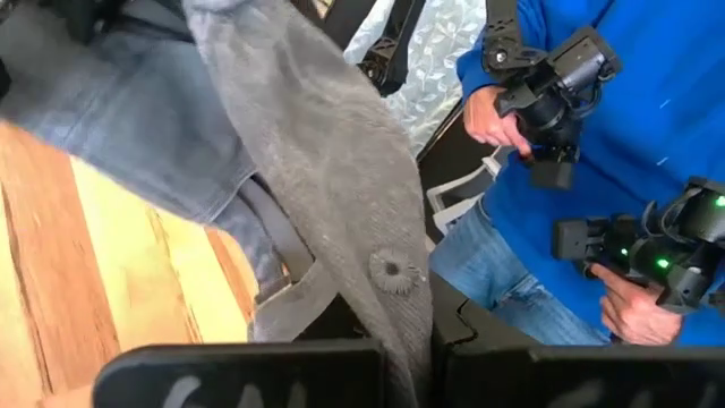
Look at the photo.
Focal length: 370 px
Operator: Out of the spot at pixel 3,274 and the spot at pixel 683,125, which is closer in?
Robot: the spot at pixel 3,274
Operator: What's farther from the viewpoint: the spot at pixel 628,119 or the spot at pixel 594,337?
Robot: the spot at pixel 594,337
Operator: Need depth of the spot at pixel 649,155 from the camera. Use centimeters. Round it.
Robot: approximately 55 centimeters
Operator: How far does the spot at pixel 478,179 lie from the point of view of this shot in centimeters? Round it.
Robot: approximately 161 centimeters
